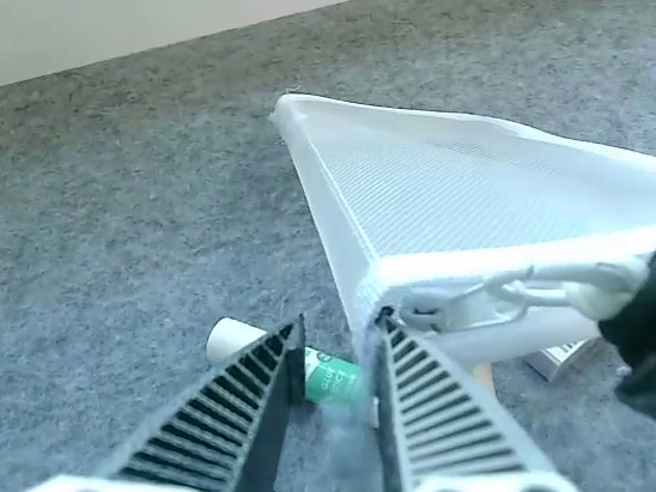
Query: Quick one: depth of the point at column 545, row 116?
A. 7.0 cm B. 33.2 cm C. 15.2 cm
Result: B
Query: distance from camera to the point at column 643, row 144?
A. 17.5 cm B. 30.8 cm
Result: B
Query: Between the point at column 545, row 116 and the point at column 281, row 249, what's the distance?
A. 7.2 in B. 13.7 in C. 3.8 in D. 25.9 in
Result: A
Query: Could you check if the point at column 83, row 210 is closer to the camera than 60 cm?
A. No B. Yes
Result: B
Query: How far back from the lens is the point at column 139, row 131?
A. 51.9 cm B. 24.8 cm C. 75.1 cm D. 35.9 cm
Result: D
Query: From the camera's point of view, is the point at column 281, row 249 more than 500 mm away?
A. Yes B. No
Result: B
